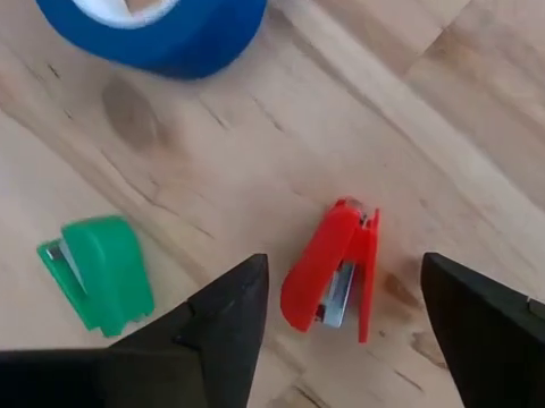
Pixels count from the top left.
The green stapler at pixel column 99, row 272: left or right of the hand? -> Should be left.
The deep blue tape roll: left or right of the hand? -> Should be left.
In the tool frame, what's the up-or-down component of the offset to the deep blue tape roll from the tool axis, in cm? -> A correction of 6.5 cm up.
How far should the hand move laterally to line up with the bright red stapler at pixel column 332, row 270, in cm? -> It's 0.6 cm to the left.
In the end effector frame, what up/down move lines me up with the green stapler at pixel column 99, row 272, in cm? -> About 0.5 cm down.
